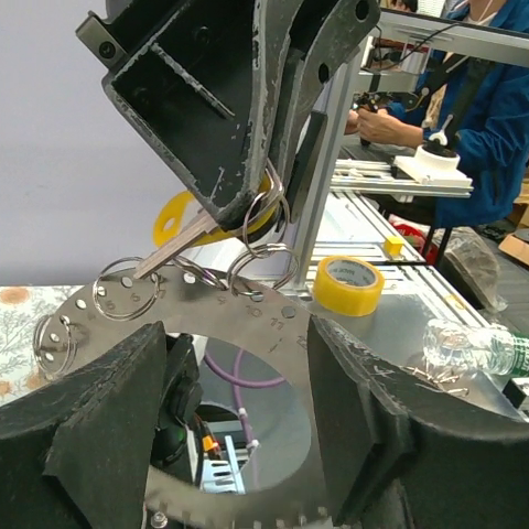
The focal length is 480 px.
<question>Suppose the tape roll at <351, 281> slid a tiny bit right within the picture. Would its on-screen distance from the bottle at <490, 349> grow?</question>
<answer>No</answer>
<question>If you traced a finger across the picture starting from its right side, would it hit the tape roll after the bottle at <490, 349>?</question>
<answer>Yes</answer>
